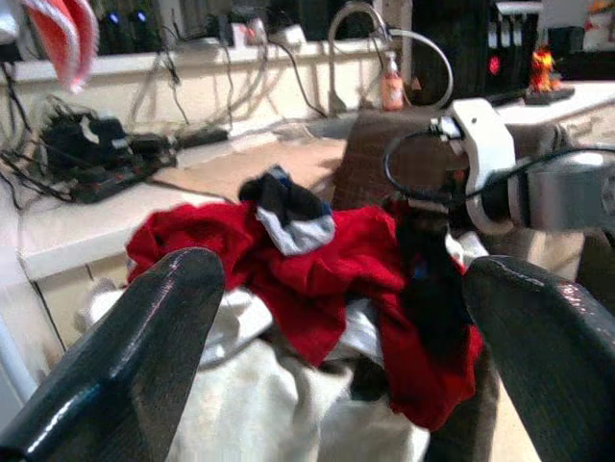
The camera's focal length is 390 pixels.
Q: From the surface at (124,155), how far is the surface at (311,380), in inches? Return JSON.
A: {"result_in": 25.4}
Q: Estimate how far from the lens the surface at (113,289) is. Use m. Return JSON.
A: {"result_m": 0.362}
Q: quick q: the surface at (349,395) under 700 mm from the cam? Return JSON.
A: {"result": true}
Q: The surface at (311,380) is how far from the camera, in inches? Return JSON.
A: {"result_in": 11.4}
